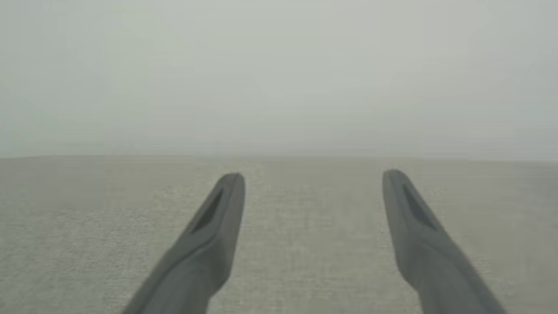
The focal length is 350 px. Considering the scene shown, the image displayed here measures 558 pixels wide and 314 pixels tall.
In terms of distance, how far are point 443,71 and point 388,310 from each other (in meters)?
0.419

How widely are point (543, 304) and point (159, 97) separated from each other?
516 millimetres

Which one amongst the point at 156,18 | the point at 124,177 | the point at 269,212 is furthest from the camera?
the point at 156,18

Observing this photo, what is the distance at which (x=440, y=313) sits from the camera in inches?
2.50

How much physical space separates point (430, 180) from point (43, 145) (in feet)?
1.860

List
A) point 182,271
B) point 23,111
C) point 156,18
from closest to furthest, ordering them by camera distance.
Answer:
point 182,271, point 156,18, point 23,111

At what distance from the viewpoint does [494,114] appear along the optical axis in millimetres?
552

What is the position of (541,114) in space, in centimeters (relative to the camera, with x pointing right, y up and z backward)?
(45.8, 7.5, -55.3)

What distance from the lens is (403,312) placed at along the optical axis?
21.7cm

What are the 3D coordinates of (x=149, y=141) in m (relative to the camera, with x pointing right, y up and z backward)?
(-0.199, 0.024, -0.575)

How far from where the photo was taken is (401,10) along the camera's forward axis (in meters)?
0.472

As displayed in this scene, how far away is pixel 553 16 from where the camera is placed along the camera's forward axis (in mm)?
471

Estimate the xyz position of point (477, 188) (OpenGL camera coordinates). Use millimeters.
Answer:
(213, -33, -352)

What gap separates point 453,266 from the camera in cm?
6.7

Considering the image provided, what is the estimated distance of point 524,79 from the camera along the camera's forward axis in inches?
20.49

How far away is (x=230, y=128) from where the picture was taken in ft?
1.850

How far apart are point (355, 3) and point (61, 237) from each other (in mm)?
423

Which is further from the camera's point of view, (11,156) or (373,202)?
(11,156)

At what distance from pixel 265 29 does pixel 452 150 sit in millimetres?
376

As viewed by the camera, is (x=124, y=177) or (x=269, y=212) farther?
(x=124, y=177)

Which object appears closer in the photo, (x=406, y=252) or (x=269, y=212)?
(x=406, y=252)

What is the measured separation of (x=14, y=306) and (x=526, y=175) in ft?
1.578

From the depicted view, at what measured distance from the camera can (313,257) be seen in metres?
0.263
